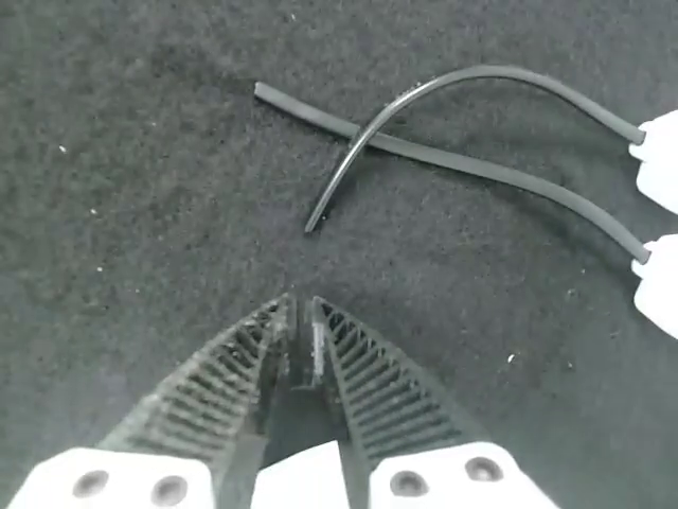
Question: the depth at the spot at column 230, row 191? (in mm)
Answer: 140

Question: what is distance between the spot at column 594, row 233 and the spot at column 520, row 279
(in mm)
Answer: 31

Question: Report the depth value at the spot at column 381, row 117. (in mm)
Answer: 144

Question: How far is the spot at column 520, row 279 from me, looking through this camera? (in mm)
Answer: 156

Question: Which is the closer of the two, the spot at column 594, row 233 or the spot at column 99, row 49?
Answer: spot at column 99, row 49

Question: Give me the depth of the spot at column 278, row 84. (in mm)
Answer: 144

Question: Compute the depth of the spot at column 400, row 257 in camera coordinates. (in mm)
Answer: 149

